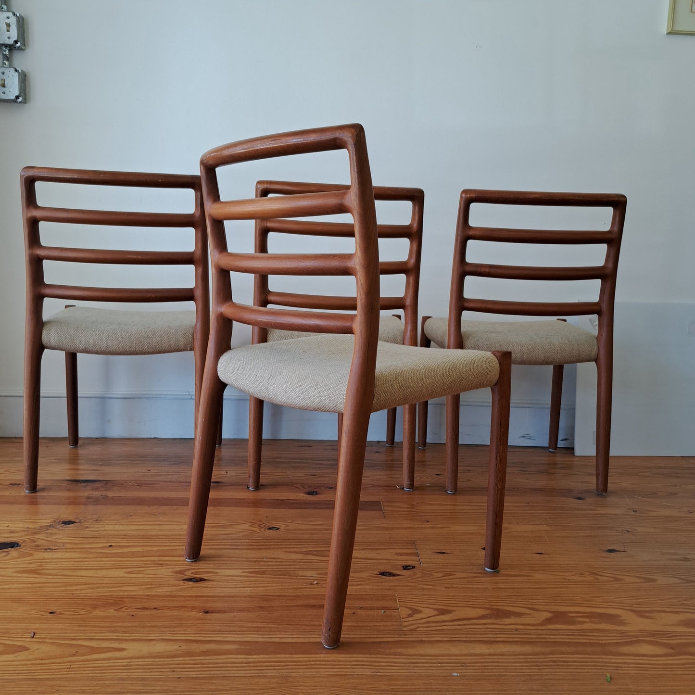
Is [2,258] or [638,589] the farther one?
[2,258]

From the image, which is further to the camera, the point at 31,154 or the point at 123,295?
the point at 31,154

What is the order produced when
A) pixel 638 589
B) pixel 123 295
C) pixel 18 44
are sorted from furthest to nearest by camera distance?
1. pixel 18 44
2. pixel 123 295
3. pixel 638 589

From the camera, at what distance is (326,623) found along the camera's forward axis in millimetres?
969

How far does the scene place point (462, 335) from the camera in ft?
5.66

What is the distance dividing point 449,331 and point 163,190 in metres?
1.21

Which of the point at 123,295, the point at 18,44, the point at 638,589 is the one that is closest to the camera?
the point at 638,589

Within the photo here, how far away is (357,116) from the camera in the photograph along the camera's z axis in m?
2.24

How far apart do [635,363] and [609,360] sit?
0.56 m

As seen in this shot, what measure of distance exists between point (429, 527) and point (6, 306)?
174 cm

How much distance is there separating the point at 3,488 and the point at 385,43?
193cm

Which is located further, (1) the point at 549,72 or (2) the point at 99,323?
(1) the point at 549,72

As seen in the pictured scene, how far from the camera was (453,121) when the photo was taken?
225cm

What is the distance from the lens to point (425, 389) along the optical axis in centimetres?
106

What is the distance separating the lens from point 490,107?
2.25 meters

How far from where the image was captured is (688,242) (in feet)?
7.55

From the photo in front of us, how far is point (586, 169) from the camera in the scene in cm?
228

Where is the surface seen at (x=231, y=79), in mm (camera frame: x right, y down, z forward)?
(-422, -977, 2199)

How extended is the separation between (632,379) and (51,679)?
2.01m

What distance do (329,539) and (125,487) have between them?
0.66 metres

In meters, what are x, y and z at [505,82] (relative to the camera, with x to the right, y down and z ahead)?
(0.59, -0.99, 2.25)

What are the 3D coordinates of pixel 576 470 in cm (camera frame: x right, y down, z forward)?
(76, 41, 199)

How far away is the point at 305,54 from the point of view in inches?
86.7
